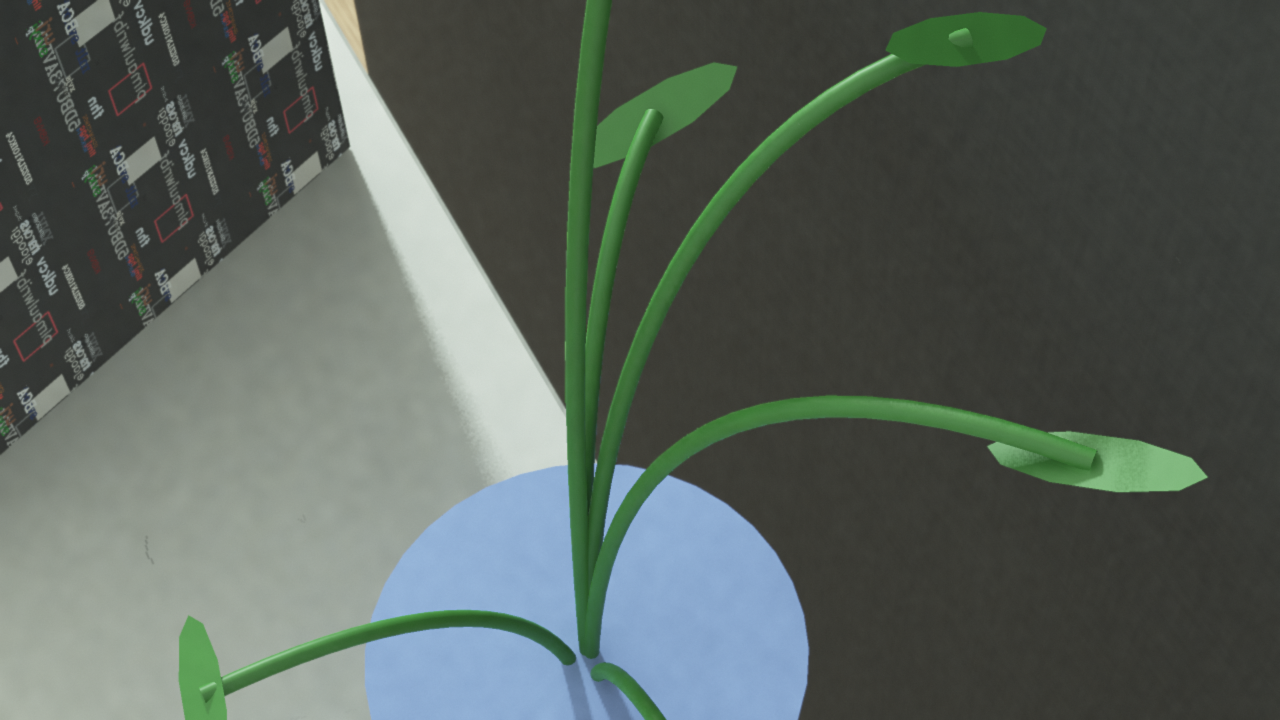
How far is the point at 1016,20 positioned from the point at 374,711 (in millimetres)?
230

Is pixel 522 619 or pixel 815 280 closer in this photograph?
pixel 522 619

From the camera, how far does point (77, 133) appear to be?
0.589 meters

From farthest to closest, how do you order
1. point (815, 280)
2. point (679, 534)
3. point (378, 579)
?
point (815, 280), point (378, 579), point (679, 534)

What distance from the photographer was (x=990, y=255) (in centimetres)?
66.0

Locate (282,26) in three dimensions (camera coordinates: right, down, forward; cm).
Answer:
(-11.8, -11.0, 64.4)

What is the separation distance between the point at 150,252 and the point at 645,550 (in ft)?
0.784

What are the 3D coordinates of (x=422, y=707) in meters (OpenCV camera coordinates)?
(-0.053, 0.084, 0.470)

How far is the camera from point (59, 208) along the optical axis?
0.599m

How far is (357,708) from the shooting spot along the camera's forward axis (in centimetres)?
57.9

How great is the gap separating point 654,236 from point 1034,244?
0.409 metres

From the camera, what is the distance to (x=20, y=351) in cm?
61.7

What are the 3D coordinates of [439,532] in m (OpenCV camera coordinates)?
(-0.052, 0.044, 0.499)

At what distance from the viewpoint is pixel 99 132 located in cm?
59.6

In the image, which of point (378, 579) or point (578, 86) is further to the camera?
point (378, 579)

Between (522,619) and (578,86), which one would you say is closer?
(578,86)

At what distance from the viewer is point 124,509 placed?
622 millimetres

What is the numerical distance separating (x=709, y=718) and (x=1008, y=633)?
1.111 feet

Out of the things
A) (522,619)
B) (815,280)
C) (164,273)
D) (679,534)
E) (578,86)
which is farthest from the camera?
(815,280)

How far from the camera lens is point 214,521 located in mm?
619

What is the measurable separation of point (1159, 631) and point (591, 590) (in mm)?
279

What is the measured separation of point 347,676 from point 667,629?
144mm

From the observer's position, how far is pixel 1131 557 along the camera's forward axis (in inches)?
25.61
